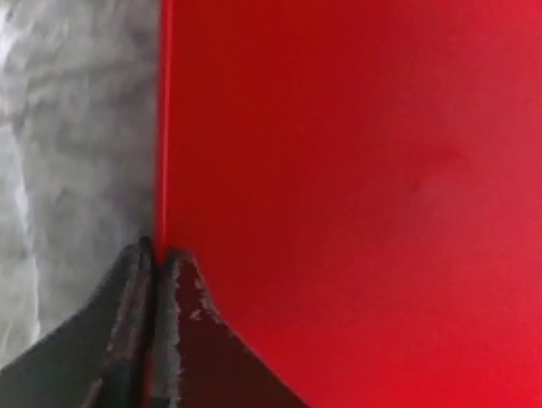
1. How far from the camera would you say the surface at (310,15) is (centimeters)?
about 13.6 cm
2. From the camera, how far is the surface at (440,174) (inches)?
about 6.2 in
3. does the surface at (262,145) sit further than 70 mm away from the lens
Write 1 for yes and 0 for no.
1
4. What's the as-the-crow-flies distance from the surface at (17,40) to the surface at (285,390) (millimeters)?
about 72 mm
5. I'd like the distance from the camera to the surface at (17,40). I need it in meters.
about 0.124 m
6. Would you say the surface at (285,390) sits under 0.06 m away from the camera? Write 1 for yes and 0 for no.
0
